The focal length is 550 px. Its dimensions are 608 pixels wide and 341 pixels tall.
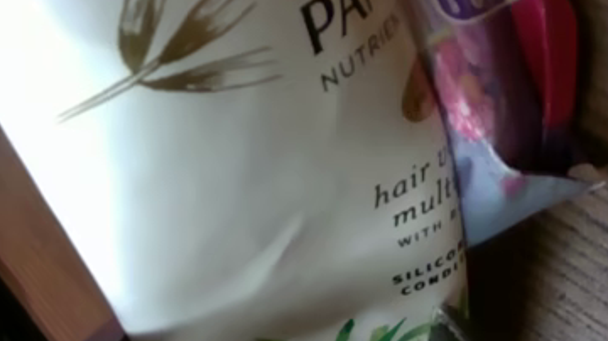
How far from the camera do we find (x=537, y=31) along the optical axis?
0.084 meters

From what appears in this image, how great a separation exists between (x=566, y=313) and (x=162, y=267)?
0.095 m

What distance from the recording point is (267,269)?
80 mm

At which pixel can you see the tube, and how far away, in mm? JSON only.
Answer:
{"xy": [178, 137], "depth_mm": 70}

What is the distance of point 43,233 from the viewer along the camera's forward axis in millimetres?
325

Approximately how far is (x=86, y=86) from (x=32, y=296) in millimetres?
355

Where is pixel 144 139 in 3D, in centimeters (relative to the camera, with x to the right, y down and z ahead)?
(-2.0, -0.4, 6.9)

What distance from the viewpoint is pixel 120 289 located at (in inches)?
3.14

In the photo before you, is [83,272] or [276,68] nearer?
[276,68]

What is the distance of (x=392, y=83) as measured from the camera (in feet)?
0.252

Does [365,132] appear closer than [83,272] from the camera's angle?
Yes

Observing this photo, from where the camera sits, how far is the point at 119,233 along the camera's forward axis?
2.96 inches

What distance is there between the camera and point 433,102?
82 mm

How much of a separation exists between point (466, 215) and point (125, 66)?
0.197 feet

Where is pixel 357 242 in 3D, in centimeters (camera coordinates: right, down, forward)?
(0.8, 1.1, 8.3)

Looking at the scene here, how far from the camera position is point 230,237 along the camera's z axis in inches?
3.02

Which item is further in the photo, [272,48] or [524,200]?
[524,200]

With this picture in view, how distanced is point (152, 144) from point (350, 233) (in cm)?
3.2
